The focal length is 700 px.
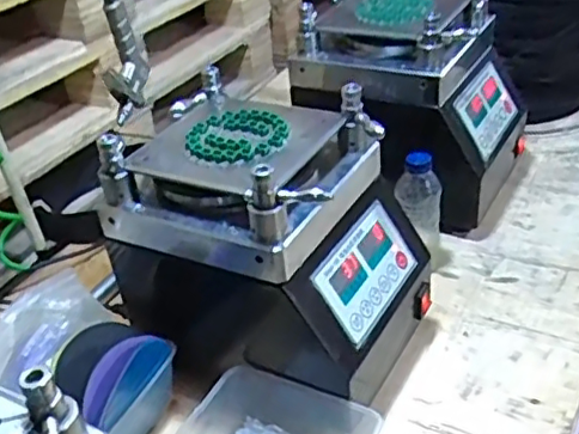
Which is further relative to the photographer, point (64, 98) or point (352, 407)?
point (64, 98)

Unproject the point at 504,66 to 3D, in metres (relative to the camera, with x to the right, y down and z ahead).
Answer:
(0.342, -0.238, 1.142)

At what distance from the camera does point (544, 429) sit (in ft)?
2.322

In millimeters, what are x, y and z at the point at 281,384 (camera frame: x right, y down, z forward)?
(-8, 171, 701)

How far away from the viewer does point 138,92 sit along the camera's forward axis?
2.474 ft

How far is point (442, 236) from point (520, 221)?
137 mm

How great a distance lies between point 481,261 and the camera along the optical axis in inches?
37.31

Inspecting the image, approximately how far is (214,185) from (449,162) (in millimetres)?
378

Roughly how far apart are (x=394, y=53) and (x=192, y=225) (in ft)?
1.317

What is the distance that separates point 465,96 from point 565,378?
38.3cm

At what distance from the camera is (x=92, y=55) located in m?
1.159

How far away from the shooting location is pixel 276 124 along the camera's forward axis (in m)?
0.708

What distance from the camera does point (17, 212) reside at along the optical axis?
1019mm

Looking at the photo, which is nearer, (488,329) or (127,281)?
(127,281)

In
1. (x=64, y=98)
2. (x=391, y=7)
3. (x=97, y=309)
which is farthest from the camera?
(x=64, y=98)

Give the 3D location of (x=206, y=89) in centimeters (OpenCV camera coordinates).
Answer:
(-9.3, -14.3, 80.0)

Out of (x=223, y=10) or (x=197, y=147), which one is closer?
(x=197, y=147)

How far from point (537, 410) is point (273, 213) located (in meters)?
0.370

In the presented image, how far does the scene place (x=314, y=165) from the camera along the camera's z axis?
0.723 meters

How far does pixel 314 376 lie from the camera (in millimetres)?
681

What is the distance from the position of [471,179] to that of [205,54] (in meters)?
0.658

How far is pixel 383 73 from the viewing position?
93.1 centimetres

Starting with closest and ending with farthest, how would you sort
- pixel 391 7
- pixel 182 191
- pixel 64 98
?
pixel 182 191
pixel 391 7
pixel 64 98
